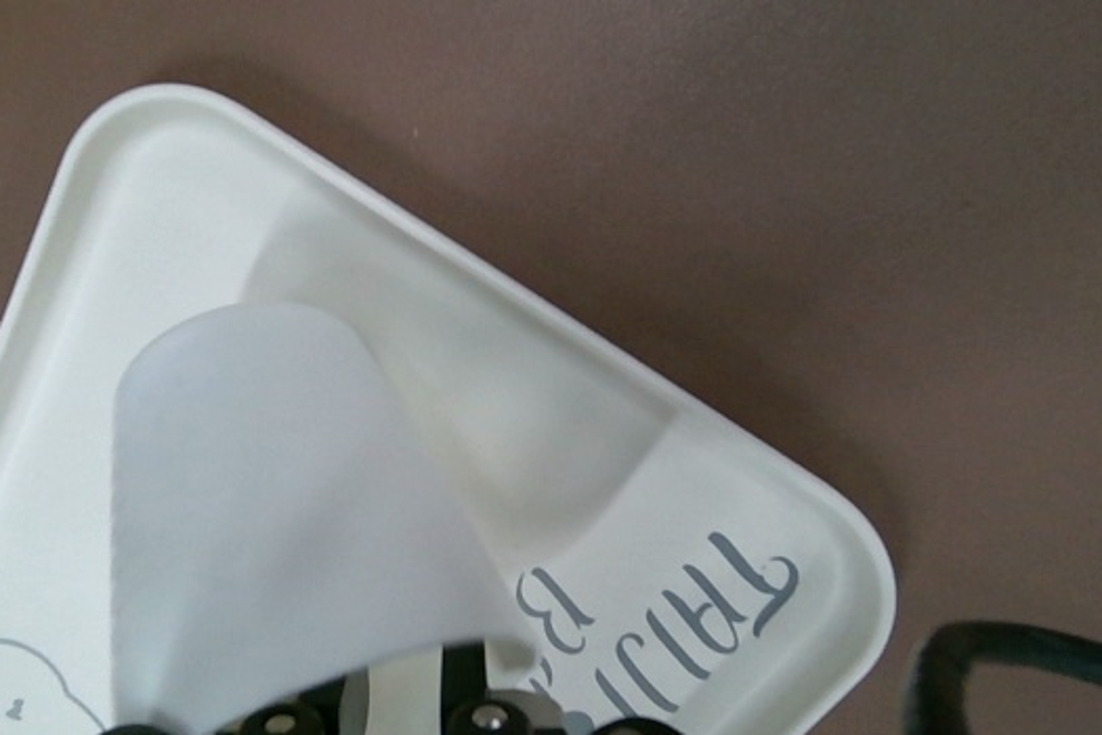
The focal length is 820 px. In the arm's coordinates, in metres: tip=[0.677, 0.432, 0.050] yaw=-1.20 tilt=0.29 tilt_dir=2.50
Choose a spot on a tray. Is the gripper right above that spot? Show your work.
Tray: pixel (706, 591)
Spot straight below the gripper: (458, 542)
Offset right in the image ≈ 0.062 m
Offset up in the image ≈ -0.006 m
Image right, in the arm's axes = (cos(yaw), sin(yaw)) = (cos(-1.20), sin(-1.20)) = (0.362, -0.932)
Image up, in the arm's axes = (-sin(yaw), cos(yaw)) = (0.932, 0.362)
Move = offset right · image right + offset up · image up = 0.062 · (0.362, -0.932) + (-0.006) · (0.932, 0.362) = (0.017, -0.060) m
Goal = tip + move = (0.677, 0.432) + (0.017, -0.060) = (0.694, 0.372) m
Distance to move = √(0.017² + (-0.060)²) = 0.062 m
Lined up (within 0.02 m)? 0.062 ≥ 0.02, so no
